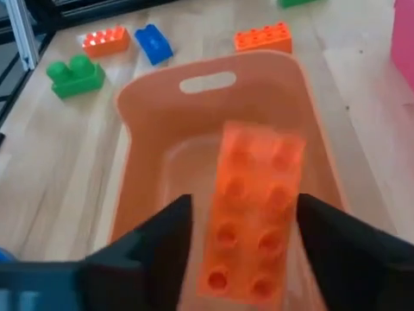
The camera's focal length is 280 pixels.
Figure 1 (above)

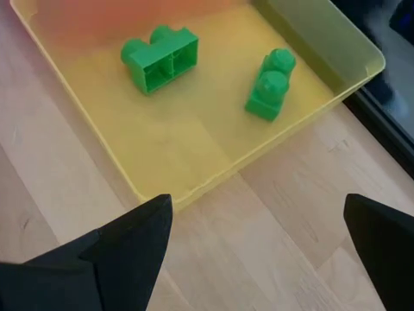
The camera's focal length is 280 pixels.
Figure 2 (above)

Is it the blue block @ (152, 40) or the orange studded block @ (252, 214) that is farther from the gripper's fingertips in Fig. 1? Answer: The blue block.
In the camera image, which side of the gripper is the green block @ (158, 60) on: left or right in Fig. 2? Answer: Left.
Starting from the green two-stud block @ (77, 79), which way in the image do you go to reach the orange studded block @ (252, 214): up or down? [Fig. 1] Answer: Down.
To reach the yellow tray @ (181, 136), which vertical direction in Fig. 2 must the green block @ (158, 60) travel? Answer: Down.
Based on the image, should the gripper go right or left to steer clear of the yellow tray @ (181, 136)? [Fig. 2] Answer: Right.
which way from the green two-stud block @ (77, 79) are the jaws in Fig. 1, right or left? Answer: Right.
